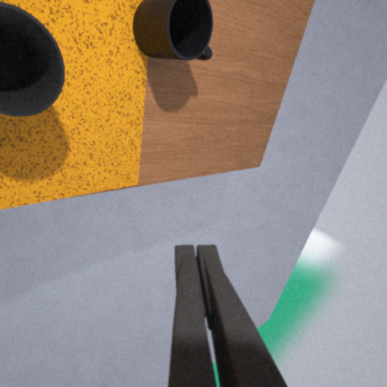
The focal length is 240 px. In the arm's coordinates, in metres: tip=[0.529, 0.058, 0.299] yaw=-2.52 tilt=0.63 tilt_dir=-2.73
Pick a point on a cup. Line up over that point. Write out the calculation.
Cup: pixel (5, 58)
Spot straight below the gripper: (30, 104)
Gap right in the image ≈ -0.012 m
Gap up in the image ≈ 0.053 m
Image right, in the arm's axes = (cos(yaw), sin(yaw)) = (cos(-2.52), sin(-2.52)) = (-0.813, -0.582)
Image up, in the arm's axes = (-sin(yaw), cos(yaw)) = (0.582, -0.813)
Move = gap right × image right + gap up × image up = -0.012 × (-0.813, -0.582) + 0.053 × (0.582, -0.813) = (0.041, -0.036) m
Goal = tip + move = (0.529, 0.058) + (0.041, -0.036) = (0.570, 0.022) m
Length of the move = √(0.041² + (-0.036)²) = 0.055 m
Lined up before the move (within 0.02 m)? 0.055 ≥ 0.02, so no
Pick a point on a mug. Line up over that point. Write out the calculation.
Mug: pixel (182, 29)
Spot straight below the gripper: (30, 104)
Gap right in the image ≈ 0.227 m
Gap up in the image ≈ 0.077 m
Image right, in the arm's axes = (cos(yaw), sin(yaw)) = (cos(-2.52), sin(-2.52)) = (-0.813, -0.582)
Image up, in the arm's axes = (-sin(yaw), cos(yaw)) = (0.582, -0.813)
Move = gap right × image right + gap up × image up = 0.227 × (-0.813, -0.582) + 0.077 × (0.582, -0.813) = (-0.140, -0.195) m
Goal = tip + move = (0.529, 0.058) + (-0.140, -0.195) = (0.389, -0.137) m
Length of the move = √((-0.140)² + (-0.195)²) = 0.240 m
Lined up before the move (within 0.02 m)? 0.240 ≥ 0.02, so no
